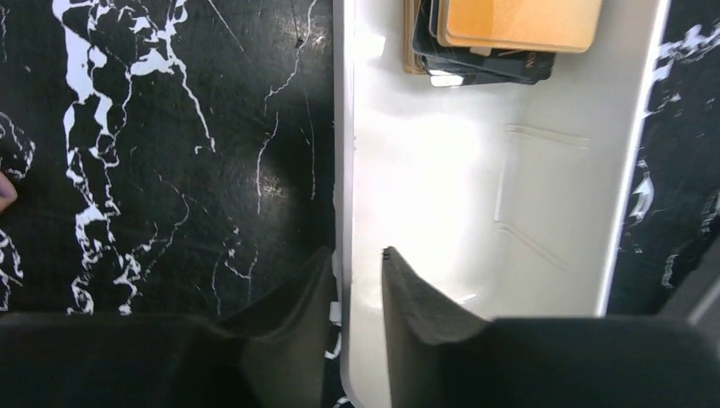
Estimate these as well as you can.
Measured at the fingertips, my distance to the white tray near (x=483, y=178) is ninety-two millimetres.
